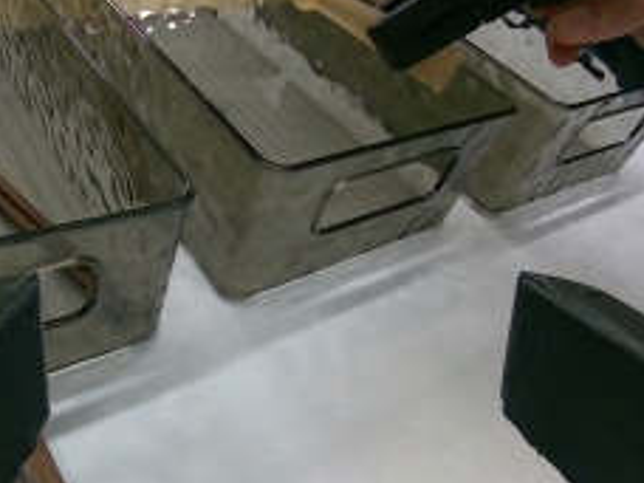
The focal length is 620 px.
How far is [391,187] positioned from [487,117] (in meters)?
0.084

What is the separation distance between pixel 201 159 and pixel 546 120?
18.6cm

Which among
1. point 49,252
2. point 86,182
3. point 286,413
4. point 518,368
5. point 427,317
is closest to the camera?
point 518,368

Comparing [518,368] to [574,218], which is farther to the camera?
[574,218]

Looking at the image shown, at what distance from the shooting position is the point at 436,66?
299mm

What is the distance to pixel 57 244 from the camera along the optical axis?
0.553ft

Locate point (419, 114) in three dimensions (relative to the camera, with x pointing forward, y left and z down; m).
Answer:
(0.353, -0.052, -0.070)

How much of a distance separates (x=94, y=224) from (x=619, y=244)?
0.331m

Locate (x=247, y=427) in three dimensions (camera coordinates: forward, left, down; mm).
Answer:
(226, 28, 70)

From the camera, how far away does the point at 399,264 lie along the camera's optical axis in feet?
1.056

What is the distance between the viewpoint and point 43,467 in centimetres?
18.2

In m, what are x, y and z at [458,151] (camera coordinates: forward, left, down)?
(0.299, -0.062, -0.042)

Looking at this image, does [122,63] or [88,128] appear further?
[122,63]

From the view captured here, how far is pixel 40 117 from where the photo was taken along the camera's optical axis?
0.303 m

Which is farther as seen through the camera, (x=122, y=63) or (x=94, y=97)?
(x=122, y=63)

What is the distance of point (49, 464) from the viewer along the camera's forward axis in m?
0.183

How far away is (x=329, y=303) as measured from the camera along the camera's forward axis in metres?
0.287

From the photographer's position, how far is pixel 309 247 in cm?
27.4

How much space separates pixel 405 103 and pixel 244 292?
158 millimetres

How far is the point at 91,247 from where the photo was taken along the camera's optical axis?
179mm

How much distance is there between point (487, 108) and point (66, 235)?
226mm

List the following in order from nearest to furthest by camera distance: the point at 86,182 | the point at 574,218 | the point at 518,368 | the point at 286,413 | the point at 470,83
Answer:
1. the point at 518,368
2. the point at 286,413
3. the point at 86,182
4. the point at 470,83
5. the point at 574,218

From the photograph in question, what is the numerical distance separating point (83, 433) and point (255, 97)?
0.831 feet
